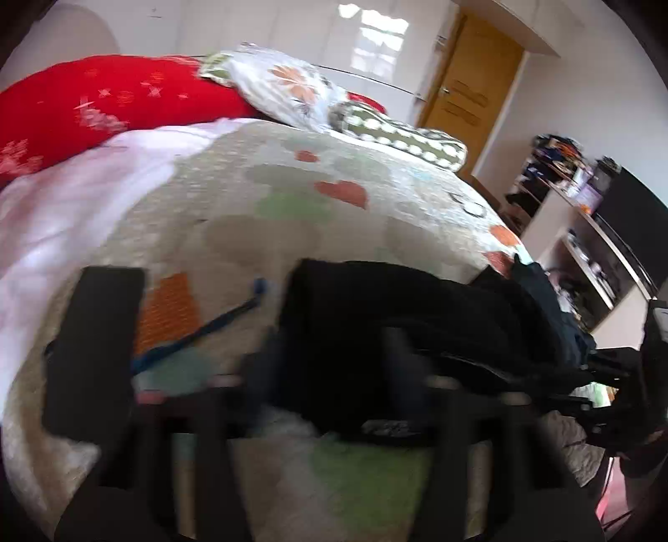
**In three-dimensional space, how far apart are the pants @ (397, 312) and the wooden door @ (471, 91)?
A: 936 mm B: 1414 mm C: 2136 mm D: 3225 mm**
D

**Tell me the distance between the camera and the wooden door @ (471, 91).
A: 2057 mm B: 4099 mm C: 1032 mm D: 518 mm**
A

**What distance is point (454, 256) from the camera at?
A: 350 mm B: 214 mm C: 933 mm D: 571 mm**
A

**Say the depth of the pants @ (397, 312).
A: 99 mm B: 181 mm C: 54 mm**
B

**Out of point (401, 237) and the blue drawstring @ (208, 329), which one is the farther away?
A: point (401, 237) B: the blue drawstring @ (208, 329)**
A

